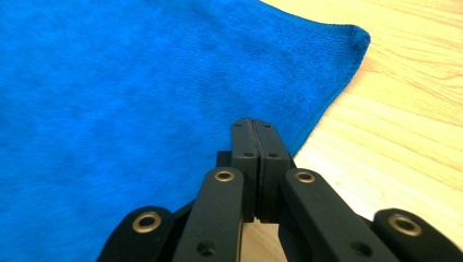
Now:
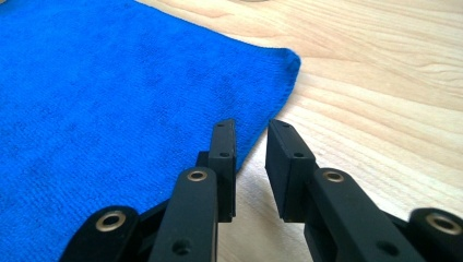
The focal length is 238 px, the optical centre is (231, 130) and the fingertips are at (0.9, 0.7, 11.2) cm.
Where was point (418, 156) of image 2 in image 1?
[447, 187]
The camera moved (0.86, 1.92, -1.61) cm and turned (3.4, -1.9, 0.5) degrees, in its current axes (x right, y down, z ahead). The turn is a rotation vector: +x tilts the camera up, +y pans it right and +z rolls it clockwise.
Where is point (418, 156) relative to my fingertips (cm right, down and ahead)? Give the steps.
Match in image 1: (447, 187)
Lens distortion: small
Without the rotation = (447, 187) rotated by (-3.4, 1.9, -0.5) degrees = (466, 202)
Disparity in x = 466 - 418 = 48 px
Pixels from centre = 466 - 231 = 235 px
Depth = (focal length × move right - pixels from centre × move ahead) / disparity = (238 × 0.86 - 235 × (-1.61)) / 48 = (204.68 - (-378.35)) / 48 = 583.03 / 48 = 12.1 cm
Right of the camera = (x - centre x) × depth / focal length = (418 - 231) × 12.1 / 238 = 9.5 cm
Down from the camera = (y - centre y) × depth / focal length = (156 - 130) × 12.1 / 238 = 1.3 cm
Offset = (right, down, depth) - fingertips = (9.5, 1.3, 12.1) - (0.9, 0.7, 11.2) = (8.6, 0.6, 0.9) cm
If I closed now, would that point be between the fingertips? no
